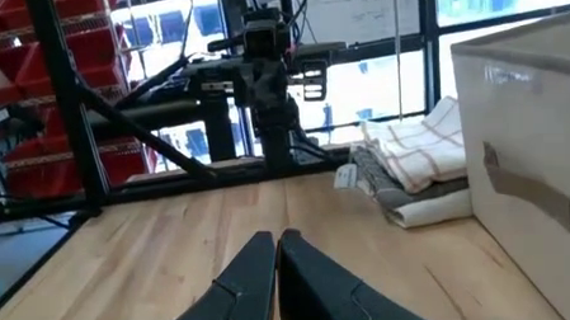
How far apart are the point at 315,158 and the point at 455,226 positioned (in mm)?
322

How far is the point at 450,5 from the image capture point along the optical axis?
328.7cm

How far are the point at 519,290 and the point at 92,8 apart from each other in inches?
93.26

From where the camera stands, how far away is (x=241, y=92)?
0.562m

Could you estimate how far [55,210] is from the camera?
77.0cm

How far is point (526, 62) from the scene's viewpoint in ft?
1.017

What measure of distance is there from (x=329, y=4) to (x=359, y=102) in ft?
2.607

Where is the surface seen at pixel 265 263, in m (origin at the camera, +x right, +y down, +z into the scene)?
(-0.004, 0.020, 0.081)

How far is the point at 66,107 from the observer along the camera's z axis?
0.709m

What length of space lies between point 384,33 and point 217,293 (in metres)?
3.277

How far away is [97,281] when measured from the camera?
492mm

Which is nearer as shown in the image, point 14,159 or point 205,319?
point 205,319

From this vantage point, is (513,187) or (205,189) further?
(205,189)

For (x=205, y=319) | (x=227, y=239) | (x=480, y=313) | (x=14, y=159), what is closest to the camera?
(x=205, y=319)

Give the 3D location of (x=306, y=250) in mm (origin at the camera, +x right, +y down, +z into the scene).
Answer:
(4, 20, 89)

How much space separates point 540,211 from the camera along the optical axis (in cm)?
34.2

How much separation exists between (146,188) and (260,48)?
1.192ft

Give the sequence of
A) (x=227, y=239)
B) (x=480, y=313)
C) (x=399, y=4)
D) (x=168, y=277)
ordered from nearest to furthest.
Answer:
(x=480, y=313), (x=168, y=277), (x=227, y=239), (x=399, y=4)

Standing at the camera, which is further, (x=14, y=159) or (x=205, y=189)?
(x=14, y=159)

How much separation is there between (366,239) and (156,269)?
0.866ft

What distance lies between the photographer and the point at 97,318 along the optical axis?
417 mm

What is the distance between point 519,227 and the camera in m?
0.390

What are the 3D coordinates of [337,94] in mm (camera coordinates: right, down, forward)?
(399, -514, 3358)
